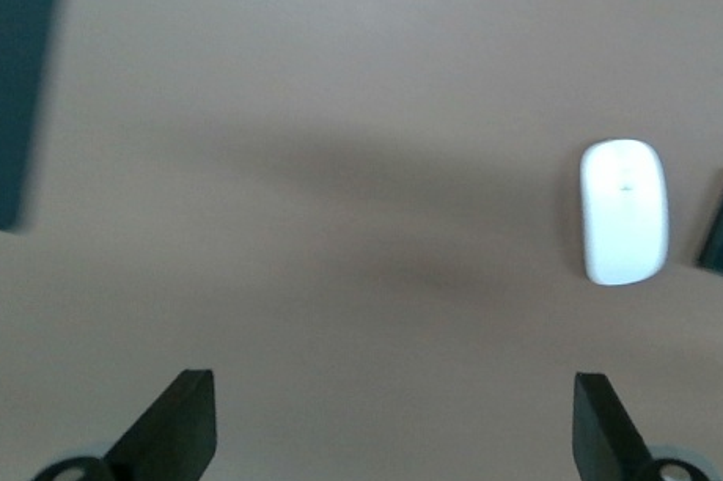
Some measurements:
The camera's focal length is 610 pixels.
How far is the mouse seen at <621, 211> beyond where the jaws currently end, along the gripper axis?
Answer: 29.0 centimetres
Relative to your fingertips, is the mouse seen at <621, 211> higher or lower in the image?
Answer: higher
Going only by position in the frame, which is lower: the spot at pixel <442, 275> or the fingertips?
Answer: the fingertips
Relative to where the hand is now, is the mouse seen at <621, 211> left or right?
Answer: right
